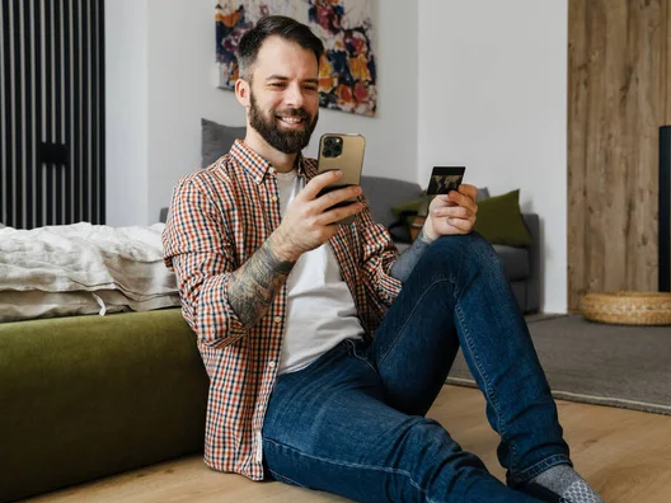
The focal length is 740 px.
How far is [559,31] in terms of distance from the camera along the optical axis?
4469 mm

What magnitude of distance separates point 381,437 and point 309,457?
0.54 ft

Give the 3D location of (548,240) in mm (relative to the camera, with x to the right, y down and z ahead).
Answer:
(1309, -66, 4544)

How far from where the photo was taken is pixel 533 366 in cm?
124

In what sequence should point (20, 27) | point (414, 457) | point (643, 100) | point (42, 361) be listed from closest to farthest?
point (414, 457) < point (42, 361) < point (20, 27) < point (643, 100)

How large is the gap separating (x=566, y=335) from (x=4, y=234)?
2.62m

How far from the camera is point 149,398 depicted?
1.48m

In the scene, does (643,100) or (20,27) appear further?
(643,100)

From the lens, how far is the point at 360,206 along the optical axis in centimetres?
118

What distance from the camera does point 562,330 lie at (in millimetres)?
3655

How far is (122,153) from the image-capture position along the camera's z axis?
364 centimetres

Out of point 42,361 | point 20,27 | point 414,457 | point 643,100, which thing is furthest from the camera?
point 643,100

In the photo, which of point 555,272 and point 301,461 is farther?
point 555,272

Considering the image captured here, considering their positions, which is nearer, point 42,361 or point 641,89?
point 42,361

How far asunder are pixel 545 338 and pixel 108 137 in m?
2.32

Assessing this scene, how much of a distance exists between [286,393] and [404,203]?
9.87 feet

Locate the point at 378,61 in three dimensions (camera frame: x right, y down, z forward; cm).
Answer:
(28, -124, 485)

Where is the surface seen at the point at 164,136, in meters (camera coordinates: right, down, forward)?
(-0.83, -0.56, 3.61)

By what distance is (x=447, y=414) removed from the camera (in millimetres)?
2006

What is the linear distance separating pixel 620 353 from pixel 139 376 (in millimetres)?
2122

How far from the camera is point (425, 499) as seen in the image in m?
1.07

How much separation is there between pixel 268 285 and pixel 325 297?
272 millimetres

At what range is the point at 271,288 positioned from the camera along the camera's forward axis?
3.90ft
